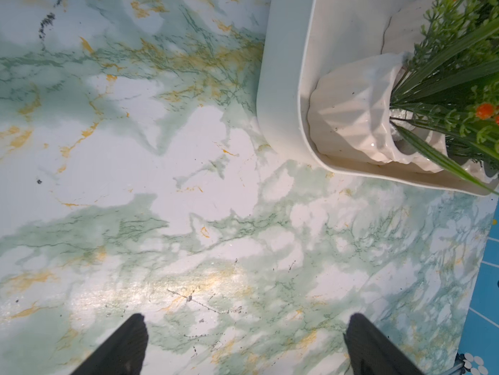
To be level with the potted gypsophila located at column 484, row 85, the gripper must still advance 4.2 inches.
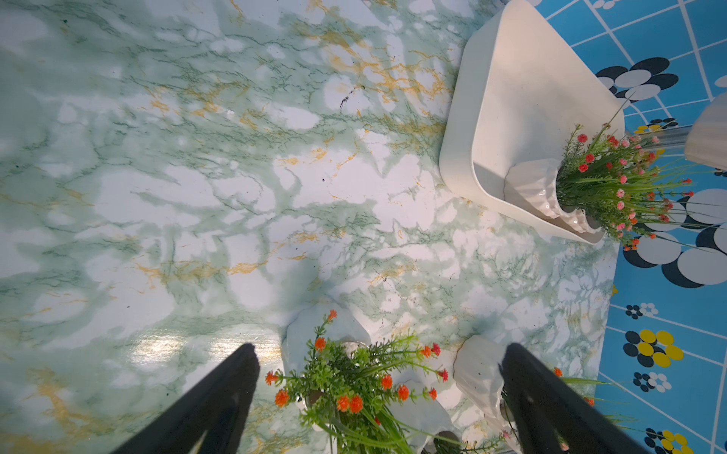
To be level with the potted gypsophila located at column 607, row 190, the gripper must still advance 9.8 inches.
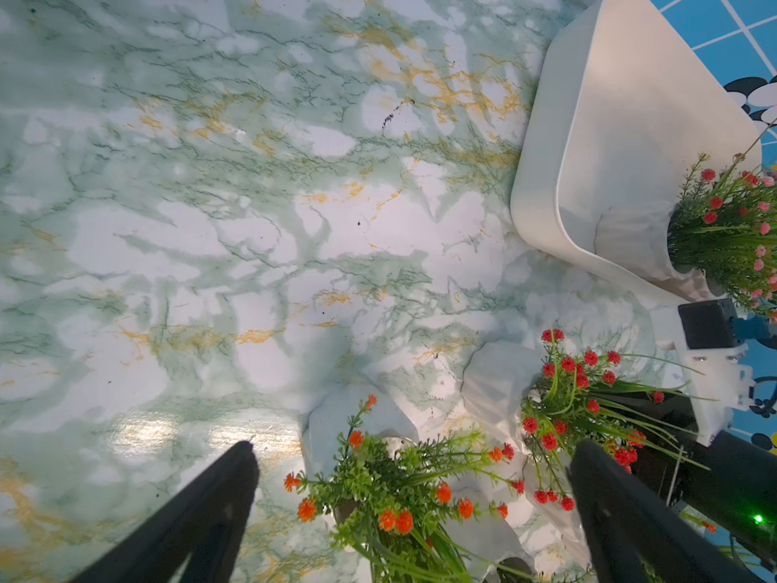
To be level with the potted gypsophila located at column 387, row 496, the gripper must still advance 1.6 inches.
